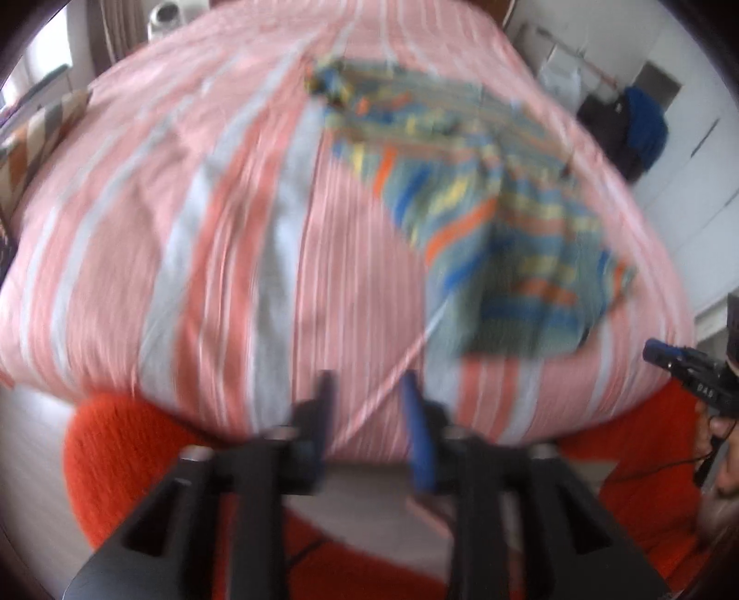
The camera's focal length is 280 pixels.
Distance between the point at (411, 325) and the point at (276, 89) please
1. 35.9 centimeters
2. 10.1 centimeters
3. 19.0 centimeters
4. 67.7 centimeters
1. 35.9 centimeters

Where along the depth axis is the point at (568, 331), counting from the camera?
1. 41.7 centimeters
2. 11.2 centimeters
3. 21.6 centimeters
3. 21.6 centimeters

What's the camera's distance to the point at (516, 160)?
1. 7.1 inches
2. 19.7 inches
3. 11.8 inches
3. 11.8 inches

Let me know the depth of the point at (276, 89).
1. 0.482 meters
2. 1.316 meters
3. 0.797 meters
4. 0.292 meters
4. 0.292 meters

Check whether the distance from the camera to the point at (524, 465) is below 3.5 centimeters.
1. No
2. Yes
1. No

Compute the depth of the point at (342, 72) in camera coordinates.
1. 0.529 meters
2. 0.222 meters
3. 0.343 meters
3. 0.343 meters

